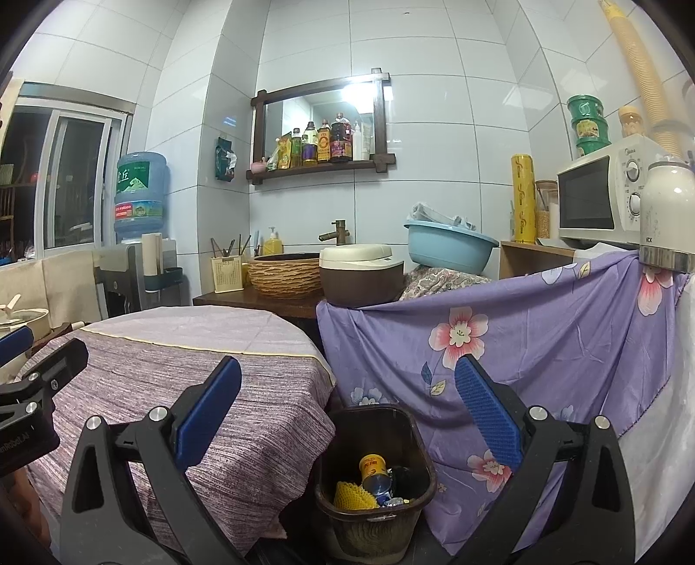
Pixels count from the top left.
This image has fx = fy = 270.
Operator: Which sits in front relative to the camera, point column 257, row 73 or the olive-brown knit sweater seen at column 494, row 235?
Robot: no olive-brown knit sweater in this image
Operator: Give a pixel on a yellow can, and its distance along the optical axis in centimeters.
Robot: column 374, row 472, 49.8 centimetres
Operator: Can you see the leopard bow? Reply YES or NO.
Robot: NO
Operator: distance from camera to point column 238, row 271? Report lengths in centimeters. Number only.
Robot: 110.5
Operator: Can you see the woven-cloth round table? Reply YES or NO.
Robot: YES
Operator: Determine whether point column 134, row 171 is positioned at a distance of less than 44 centimetres from the camera. Reply YES or NO.
Robot: NO
